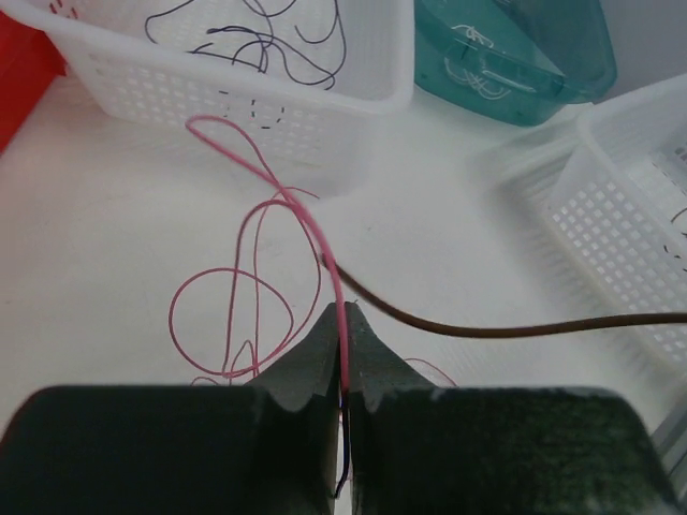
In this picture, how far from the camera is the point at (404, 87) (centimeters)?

29 centimeters

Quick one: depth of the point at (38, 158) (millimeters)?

313 millimeters

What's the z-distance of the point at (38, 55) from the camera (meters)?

0.30 meters

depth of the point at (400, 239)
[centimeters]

36 centimeters

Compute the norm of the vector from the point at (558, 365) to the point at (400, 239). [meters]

0.17 meters

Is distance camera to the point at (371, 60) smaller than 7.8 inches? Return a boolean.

false

